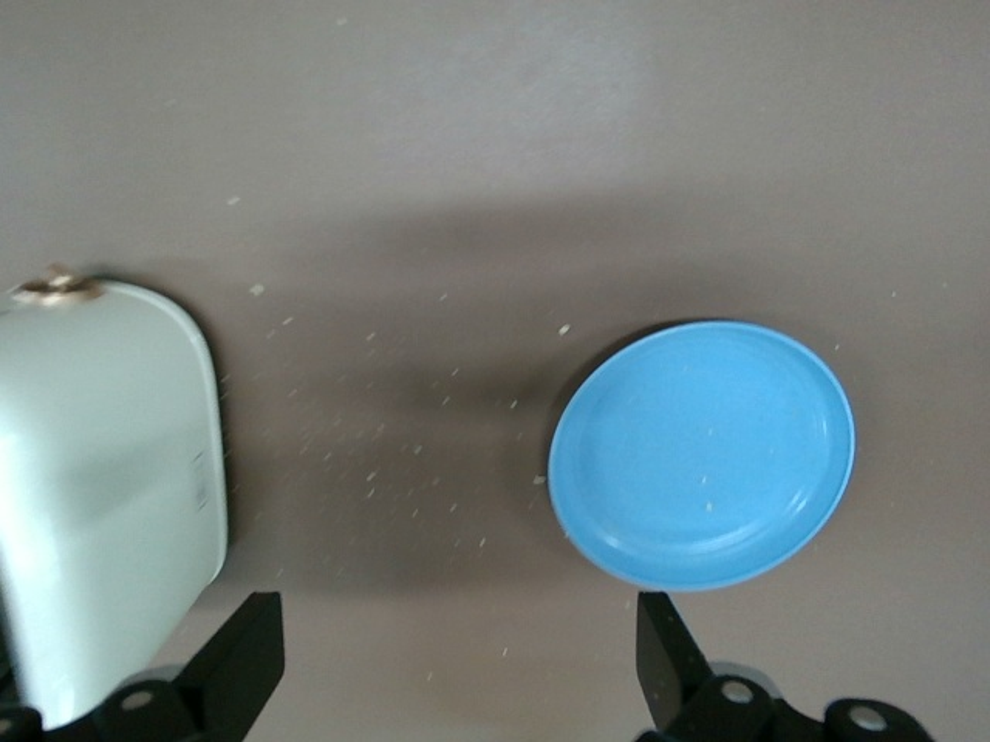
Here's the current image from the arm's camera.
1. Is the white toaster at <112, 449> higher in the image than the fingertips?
yes
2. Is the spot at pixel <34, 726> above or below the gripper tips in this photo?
below
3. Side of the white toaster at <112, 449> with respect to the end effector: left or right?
left
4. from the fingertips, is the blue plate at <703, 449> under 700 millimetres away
yes
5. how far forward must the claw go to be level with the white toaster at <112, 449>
13.0 centimetres
